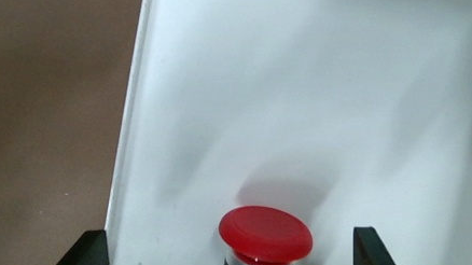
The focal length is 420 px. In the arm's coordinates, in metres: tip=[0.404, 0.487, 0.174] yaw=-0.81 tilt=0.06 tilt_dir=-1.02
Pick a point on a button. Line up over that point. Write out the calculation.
Button: at (265, 234)
Spot straight below the gripper: (230, 230)
Error right in the image: about 0.013 m
Error up in the image: about -0.002 m
Image right, in the arm's axes = (cos(yaw), sin(yaw)) = (cos(-0.81), sin(-0.81)) = (0.689, -0.724)
Image up, in the arm's axes = (-sin(yaw), cos(yaw)) = (0.724, 0.689)
Move = error right * image right + error up * image up = 0.013 * (0.689, -0.724) + (-0.002) * (0.724, 0.689) = (0.008, -0.011) m
Target = tip + move = (0.404, 0.487) + (0.008, -0.011) = (0.412, 0.476) m
Length of the move = sqrt(0.008^2 + (-0.011)^2) = 0.014 m
Lined up before moving (within 0.02 m)? 0.014 < 0.02, so yes
